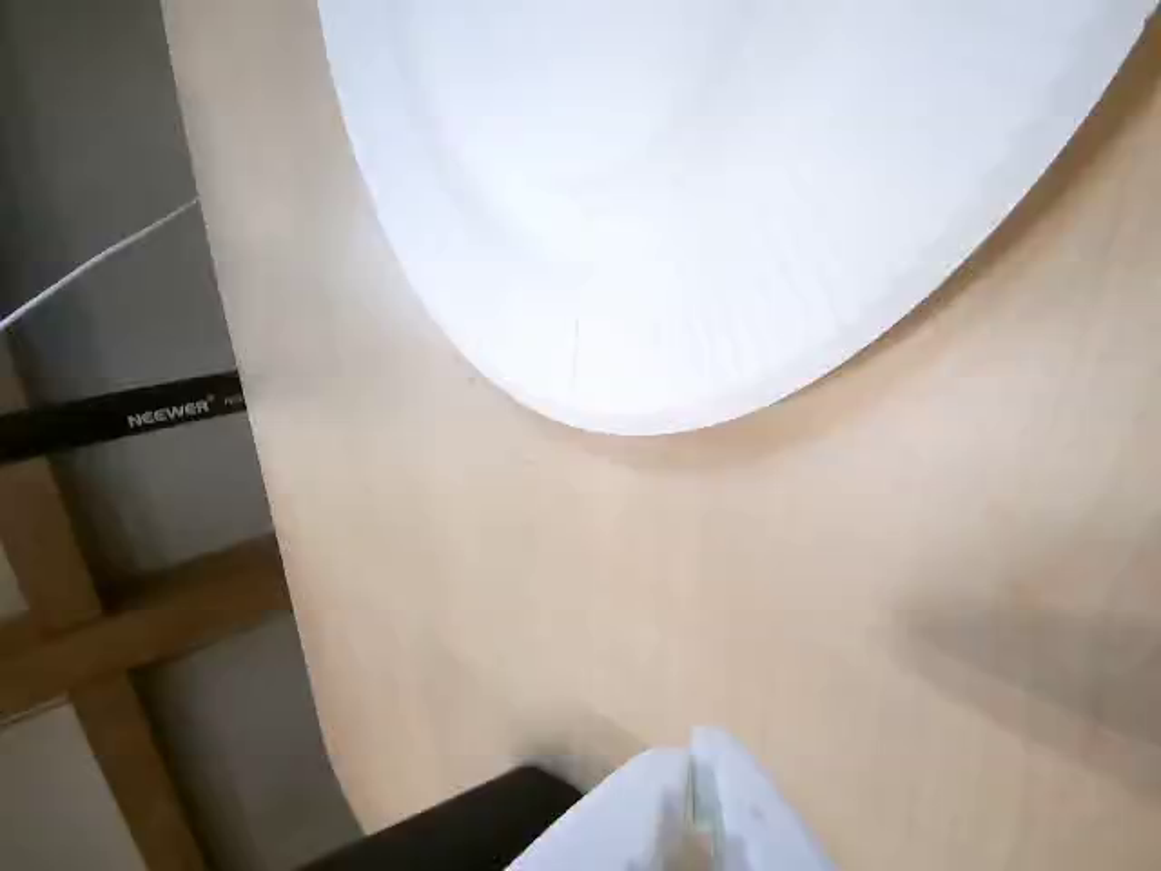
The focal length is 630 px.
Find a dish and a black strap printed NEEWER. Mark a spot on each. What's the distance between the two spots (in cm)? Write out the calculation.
Dish: pixel (728, 200), depth ~ 10.4 cm
Black strap printed NEEWER: pixel (126, 418), depth ~ 36.9 cm
Gap across the image ~ 26.9 cm
Depth gap = 36.9 - 10.4 = 26.5 cm
Total distance = sqrt(gap across the image**2 + depth gap**2) = sqrt(26.9**2 + 26.5**2) = 37.8 cm
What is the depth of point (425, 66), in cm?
15.3
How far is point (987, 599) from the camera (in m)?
0.099
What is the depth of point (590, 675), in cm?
17.8
